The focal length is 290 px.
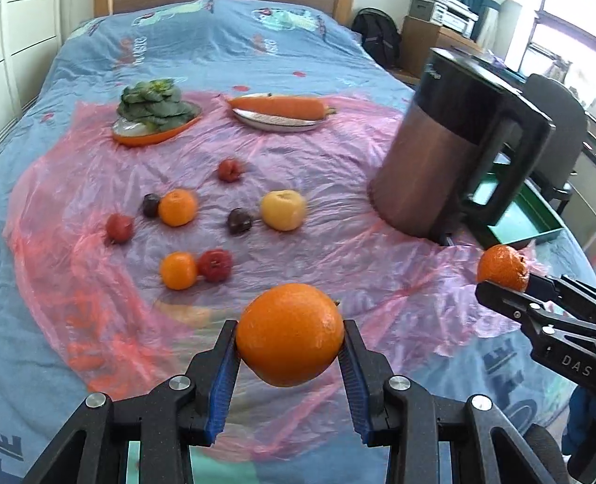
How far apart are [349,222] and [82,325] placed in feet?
1.050

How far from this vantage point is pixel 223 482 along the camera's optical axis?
0.154 meters

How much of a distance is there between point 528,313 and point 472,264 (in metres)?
0.227

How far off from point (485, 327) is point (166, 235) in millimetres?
387

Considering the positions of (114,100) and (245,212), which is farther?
(114,100)

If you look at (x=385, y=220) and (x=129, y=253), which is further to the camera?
(x=385, y=220)

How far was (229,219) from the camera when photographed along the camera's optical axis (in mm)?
316

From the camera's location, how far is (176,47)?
0.837 metres

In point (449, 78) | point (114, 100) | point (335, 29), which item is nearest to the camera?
point (449, 78)

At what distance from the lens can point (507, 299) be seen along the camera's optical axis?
0.497ft

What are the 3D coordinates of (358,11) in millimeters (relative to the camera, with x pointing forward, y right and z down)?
(1424, 412, -1532)

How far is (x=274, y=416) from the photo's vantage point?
0.196 metres

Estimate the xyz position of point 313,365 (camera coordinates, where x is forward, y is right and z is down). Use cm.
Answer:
(9.5, 0.6, 4.4)

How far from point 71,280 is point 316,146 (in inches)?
15.36

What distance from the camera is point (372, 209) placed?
396mm

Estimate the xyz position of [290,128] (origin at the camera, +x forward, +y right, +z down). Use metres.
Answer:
(0.482, -0.012, -0.202)

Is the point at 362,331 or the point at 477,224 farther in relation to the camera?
the point at 477,224

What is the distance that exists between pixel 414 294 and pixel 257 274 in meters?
0.172

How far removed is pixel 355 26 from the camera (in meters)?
1.456

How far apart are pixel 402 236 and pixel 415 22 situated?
1.982 meters

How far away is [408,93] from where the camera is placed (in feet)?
2.995

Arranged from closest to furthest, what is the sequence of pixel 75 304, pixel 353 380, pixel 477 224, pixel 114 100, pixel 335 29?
pixel 353 380, pixel 75 304, pixel 477 224, pixel 114 100, pixel 335 29

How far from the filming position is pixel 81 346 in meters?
0.195
